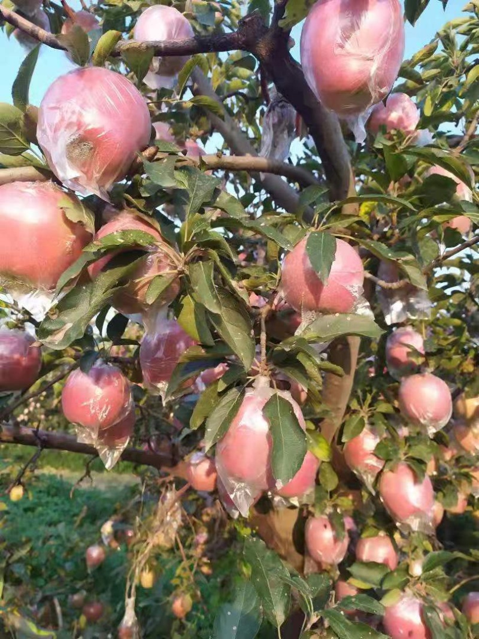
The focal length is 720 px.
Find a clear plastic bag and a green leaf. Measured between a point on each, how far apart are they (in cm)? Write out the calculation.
Clear plastic bag: pixel (249, 448), depth ≈ 58.5 cm
Green leaf: pixel (83, 305), depth ≈ 53.8 cm
Difference across the image ≈ 17.0 cm
Depth difference = 58.5 − 53.8 = 4.7 cm
Total distance = √(difference across the image² + depth difference²) = √(17.0² + 4.7²) = 17.6 cm
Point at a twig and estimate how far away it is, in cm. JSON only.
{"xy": [26, 468], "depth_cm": 99.1}
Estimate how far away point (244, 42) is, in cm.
63.3
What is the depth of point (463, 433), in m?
1.113
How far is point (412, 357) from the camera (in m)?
1.008
